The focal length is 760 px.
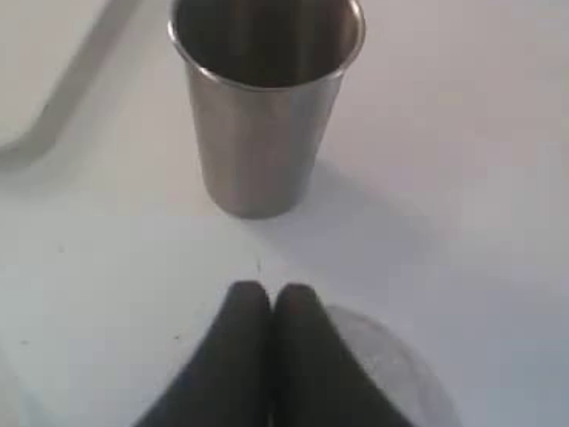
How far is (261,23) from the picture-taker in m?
0.365

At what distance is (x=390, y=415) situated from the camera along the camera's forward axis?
0.083m

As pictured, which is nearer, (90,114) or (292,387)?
(292,387)

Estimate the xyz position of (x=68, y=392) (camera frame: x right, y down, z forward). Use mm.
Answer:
(-101, 83, 361)

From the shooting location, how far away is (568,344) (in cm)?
39.1

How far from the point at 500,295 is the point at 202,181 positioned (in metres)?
0.172

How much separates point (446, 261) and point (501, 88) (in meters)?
0.137

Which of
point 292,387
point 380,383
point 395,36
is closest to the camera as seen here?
point 292,387

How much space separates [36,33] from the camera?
18.92 inches

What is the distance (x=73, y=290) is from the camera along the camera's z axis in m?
0.390

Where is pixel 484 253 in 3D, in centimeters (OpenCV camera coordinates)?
(10.8, 2.1, 41.7)

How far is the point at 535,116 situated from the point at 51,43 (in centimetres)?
30.7

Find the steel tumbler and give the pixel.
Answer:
(265,84)

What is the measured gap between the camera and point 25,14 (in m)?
0.489

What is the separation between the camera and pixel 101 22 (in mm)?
497

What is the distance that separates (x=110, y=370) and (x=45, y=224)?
9.3 cm

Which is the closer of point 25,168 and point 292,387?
point 292,387

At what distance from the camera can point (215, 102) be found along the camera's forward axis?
0.322m
